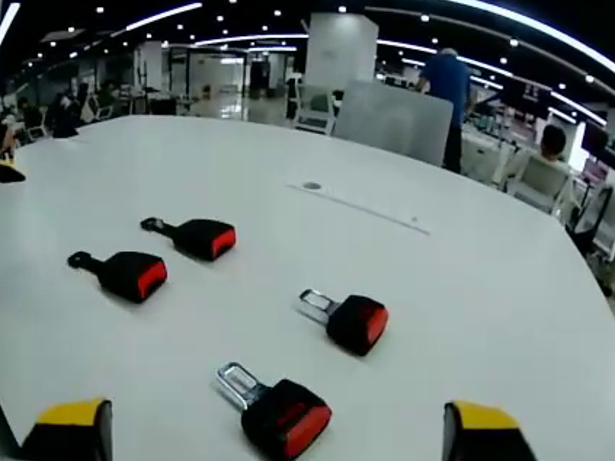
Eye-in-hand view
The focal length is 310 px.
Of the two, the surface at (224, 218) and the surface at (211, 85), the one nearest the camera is the surface at (224, 218).
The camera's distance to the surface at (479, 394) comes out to 22 cm.
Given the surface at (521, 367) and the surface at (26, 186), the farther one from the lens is the surface at (26, 186).
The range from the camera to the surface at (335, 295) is 32 cm.
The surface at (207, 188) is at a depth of 55 cm.
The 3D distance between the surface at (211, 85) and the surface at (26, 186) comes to 620 cm.
